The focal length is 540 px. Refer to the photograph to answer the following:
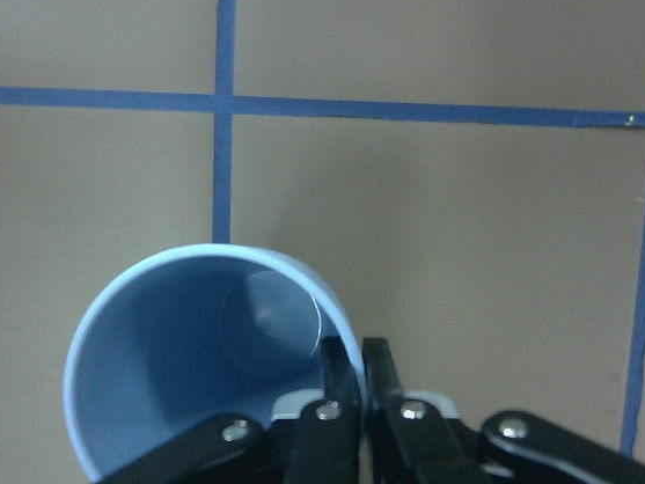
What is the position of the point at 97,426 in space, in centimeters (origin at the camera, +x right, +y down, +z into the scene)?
(-6.6, 5.4, 15.9)

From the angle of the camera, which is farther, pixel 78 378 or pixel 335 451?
pixel 78 378

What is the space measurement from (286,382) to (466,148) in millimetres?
157

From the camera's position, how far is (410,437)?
0.106 m

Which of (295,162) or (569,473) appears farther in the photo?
(295,162)

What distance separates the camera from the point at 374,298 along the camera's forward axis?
0.998 ft

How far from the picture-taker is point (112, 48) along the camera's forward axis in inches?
11.36

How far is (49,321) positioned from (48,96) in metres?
0.124

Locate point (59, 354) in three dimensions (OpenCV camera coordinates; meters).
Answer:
(-0.149, 0.064, 0.305)

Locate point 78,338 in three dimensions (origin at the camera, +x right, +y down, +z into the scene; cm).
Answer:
(-7.1, 2.8, 15.7)

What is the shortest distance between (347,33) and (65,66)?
0.501 ft

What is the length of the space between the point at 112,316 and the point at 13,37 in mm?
203

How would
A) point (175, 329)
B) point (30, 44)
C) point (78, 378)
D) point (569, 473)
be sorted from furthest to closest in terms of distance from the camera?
point (30, 44)
point (175, 329)
point (78, 378)
point (569, 473)

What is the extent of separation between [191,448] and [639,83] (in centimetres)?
30.3

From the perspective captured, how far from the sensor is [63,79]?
290 mm

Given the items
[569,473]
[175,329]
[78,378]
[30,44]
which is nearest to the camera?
[569,473]

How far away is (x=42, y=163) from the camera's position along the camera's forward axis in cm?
29.4

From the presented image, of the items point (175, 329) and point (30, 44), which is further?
point (30, 44)

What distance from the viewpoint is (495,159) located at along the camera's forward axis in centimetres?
29.7

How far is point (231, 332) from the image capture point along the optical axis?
10.04 inches

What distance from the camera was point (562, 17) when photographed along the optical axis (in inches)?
11.44

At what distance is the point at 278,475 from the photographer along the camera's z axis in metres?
0.086

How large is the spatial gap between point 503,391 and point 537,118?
154 mm
